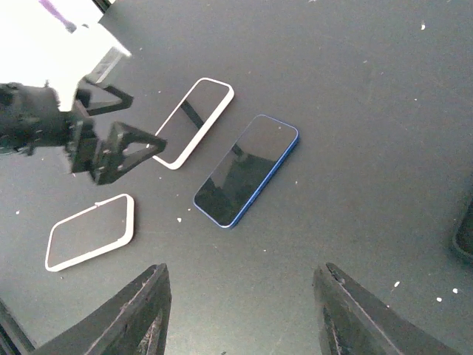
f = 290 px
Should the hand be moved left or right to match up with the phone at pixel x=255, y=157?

right

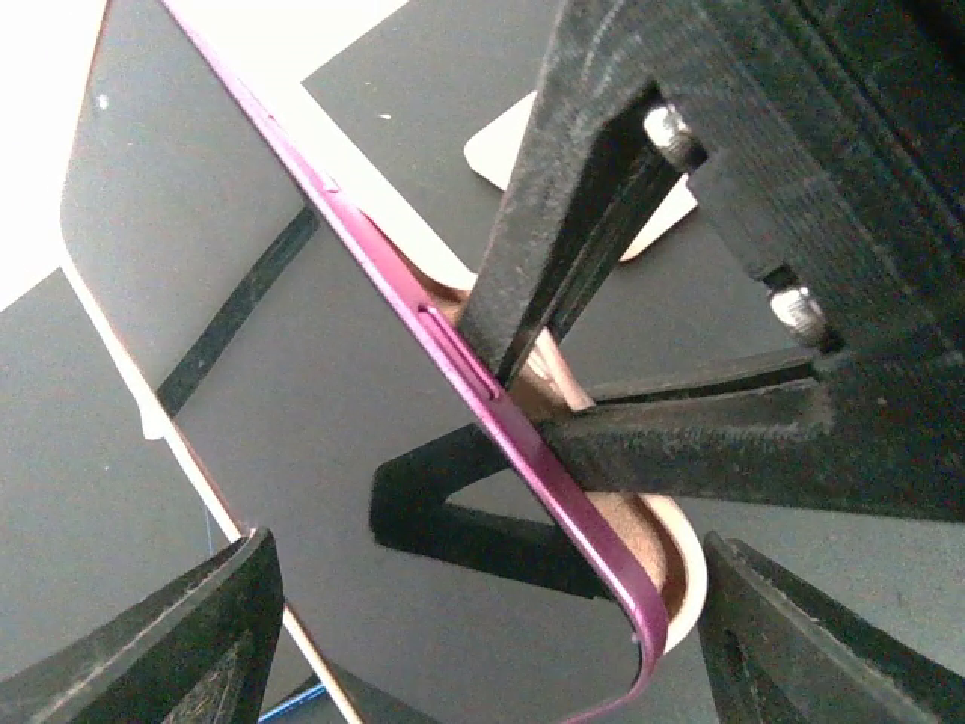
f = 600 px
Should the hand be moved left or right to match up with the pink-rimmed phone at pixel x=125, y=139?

left

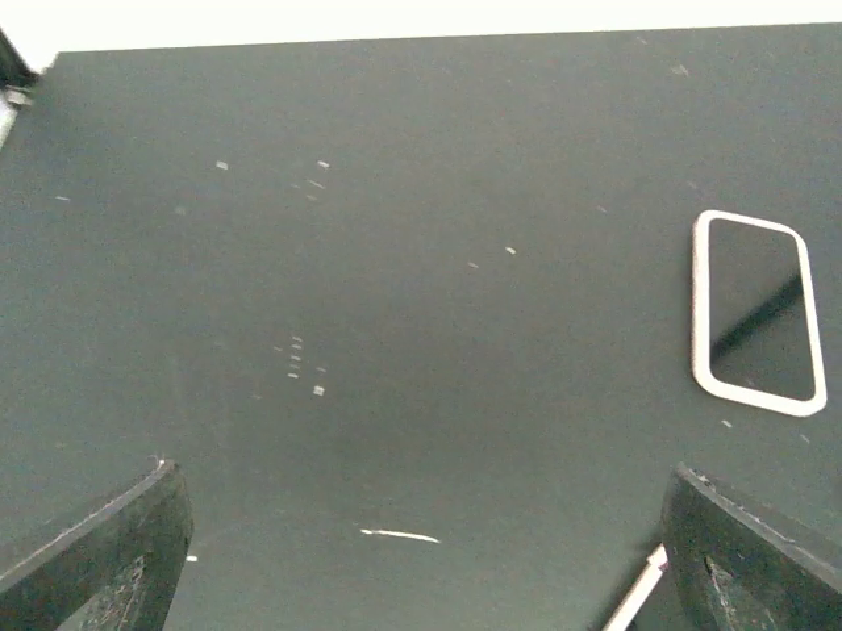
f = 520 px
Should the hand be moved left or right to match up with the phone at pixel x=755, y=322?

right

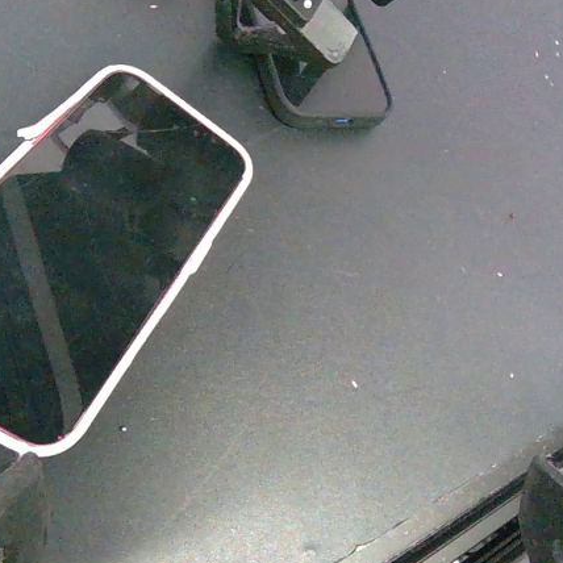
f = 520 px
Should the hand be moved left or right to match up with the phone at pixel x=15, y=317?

left

